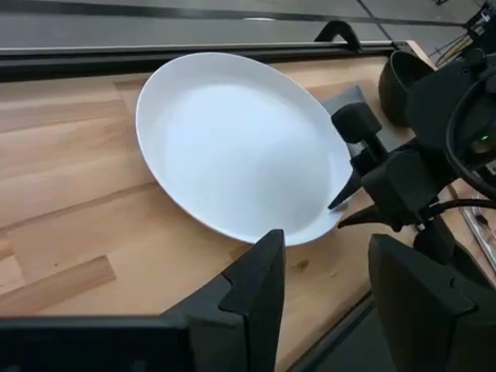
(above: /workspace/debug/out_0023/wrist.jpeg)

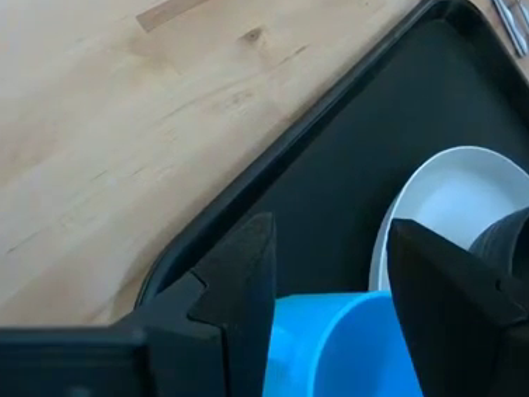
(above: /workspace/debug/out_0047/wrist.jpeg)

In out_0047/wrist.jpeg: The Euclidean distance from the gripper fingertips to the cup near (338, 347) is 21 centimetres.
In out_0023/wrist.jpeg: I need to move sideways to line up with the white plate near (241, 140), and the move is 8 centimetres left.
